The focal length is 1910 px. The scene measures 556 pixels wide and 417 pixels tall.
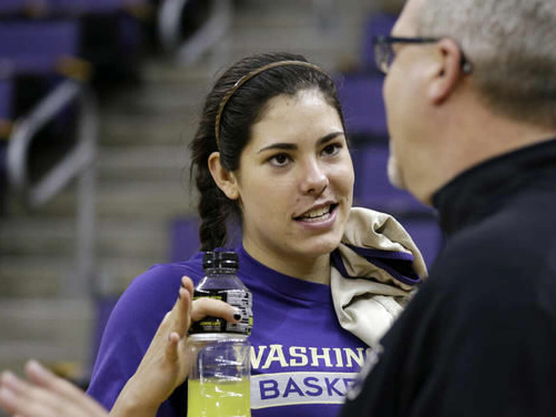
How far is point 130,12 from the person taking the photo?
39.7 feet

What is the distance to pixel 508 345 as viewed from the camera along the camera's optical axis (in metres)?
1.73

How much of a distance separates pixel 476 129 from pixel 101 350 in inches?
62.5

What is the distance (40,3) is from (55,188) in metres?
2.03

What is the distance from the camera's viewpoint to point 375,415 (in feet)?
6.20

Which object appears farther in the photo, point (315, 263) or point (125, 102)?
point (125, 102)

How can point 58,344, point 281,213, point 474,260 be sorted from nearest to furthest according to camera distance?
point 474,260 → point 281,213 → point 58,344

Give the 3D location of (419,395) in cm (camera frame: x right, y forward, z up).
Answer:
(14, 184, -18)

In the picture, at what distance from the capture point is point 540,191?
1.90 m

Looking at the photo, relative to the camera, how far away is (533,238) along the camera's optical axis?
182cm

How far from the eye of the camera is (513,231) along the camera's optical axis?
1.83 meters

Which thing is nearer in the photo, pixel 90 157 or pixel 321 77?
pixel 321 77

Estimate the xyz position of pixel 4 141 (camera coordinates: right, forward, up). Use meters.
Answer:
(-1.41, 9.86, 0.35)

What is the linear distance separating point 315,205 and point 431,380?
69.6 inches

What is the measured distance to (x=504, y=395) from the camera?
1.72m

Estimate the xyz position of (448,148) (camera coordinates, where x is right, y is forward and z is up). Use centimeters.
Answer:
(18, 206, 6)

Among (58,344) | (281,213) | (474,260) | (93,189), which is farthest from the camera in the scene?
(93,189)

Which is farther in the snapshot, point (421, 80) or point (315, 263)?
point (315, 263)

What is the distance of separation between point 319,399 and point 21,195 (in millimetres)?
6723

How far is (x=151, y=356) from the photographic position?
3035 mm

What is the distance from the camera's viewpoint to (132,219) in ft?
36.3

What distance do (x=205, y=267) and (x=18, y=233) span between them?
25.8 feet

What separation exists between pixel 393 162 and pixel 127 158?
956 cm
